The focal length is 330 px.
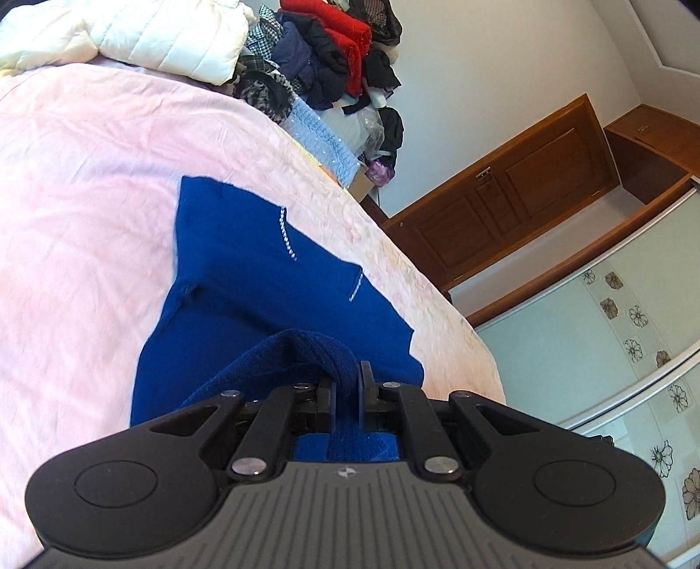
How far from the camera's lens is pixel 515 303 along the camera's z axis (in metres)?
1.61

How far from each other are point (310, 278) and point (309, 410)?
0.36 meters

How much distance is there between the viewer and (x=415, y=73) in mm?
1850

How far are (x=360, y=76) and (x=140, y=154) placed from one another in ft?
5.13

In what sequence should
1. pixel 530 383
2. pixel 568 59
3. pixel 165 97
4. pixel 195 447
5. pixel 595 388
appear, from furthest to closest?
pixel 568 59 > pixel 530 383 > pixel 595 388 > pixel 165 97 > pixel 195 447

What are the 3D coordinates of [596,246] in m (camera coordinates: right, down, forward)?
(1.320, -0.238, 1.356)

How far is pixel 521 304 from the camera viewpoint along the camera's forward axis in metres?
1.59

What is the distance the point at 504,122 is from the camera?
6.505ft

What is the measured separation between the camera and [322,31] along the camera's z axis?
1197 mm

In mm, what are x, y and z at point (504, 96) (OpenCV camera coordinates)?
(1131, -1399, 1852)

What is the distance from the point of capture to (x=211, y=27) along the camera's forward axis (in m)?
0.38

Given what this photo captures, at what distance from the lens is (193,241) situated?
0.31m

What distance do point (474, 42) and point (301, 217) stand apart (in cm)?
216.0

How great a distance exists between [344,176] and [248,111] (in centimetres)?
41.5

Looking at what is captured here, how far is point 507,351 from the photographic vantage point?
149.6 centimetres

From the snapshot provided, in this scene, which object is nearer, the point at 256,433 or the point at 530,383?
the point at 256,433

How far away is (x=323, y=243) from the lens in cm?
53.1

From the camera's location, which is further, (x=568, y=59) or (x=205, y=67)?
(x=568, y=59)

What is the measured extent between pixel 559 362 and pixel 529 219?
1615mm

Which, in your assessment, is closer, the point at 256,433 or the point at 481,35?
the point at 256,433

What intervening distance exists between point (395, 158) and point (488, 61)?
1.03 meters

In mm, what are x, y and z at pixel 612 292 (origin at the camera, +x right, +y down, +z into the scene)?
(1272, 5, 1190)

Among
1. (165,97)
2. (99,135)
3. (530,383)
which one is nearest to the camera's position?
(99,135)
